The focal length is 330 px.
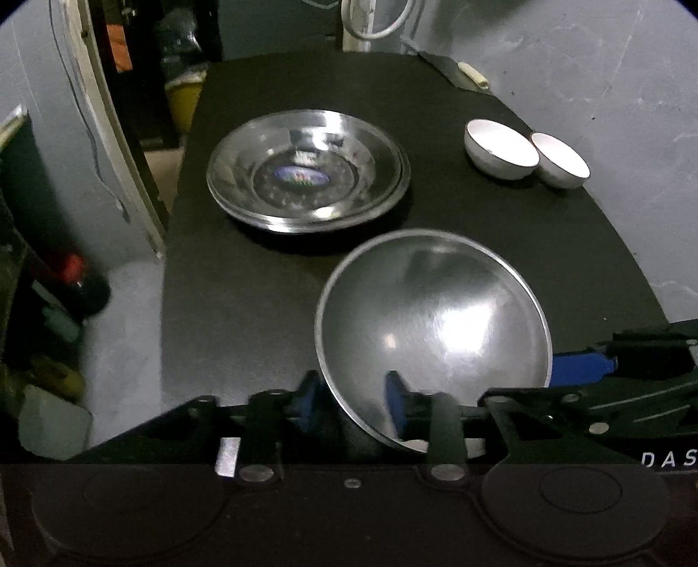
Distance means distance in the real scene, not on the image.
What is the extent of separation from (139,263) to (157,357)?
41.4 centimetres

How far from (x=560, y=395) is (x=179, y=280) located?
9.30 inches

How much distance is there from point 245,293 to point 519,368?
0.578 feet

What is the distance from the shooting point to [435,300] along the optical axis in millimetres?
183

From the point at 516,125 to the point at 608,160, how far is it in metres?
0.155

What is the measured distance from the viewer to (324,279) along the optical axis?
8.72 inches

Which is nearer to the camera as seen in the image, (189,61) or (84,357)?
(84,357)

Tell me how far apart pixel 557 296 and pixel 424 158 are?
0.187 meters

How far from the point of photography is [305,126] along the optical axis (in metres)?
0.276

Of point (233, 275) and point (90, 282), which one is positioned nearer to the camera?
point (233, 275)

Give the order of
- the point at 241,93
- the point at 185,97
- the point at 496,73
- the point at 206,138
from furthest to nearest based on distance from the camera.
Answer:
the point at 185,97 > the point at 496,73 > the point at 241,93 > the point at 206,138

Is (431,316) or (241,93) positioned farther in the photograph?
(241,93)

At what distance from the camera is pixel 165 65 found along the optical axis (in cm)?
105.5

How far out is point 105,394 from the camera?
808 mm

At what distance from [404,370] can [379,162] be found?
179 millimetres

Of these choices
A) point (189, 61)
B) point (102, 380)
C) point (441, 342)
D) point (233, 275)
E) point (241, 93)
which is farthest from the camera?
point (189, 61)

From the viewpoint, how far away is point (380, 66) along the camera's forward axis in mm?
441

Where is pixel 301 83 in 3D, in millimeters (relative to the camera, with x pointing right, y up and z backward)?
(-71, 306, -382)

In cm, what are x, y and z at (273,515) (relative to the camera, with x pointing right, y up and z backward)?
(-1.4, -3.8, -4.7)

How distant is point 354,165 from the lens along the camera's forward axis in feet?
0.878

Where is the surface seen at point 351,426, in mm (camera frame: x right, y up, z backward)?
(0, -71, -172)

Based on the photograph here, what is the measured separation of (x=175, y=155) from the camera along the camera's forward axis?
1.390 metres

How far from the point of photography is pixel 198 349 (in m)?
0.187
